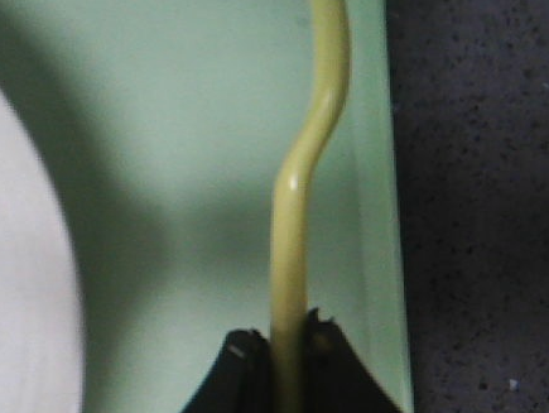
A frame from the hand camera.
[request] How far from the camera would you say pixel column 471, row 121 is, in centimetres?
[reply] 18.1 centimetres
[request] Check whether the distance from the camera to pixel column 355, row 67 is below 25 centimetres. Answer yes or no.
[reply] yes
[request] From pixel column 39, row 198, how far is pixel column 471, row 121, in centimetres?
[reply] 12.0 centimetres
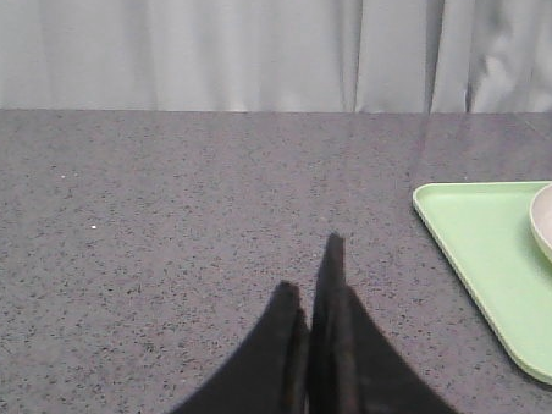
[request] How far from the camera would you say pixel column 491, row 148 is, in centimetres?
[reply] 71.6 centimetres
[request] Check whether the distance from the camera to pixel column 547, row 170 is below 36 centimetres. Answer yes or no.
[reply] no
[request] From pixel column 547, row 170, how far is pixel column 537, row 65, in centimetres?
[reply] 21.9 centimetres
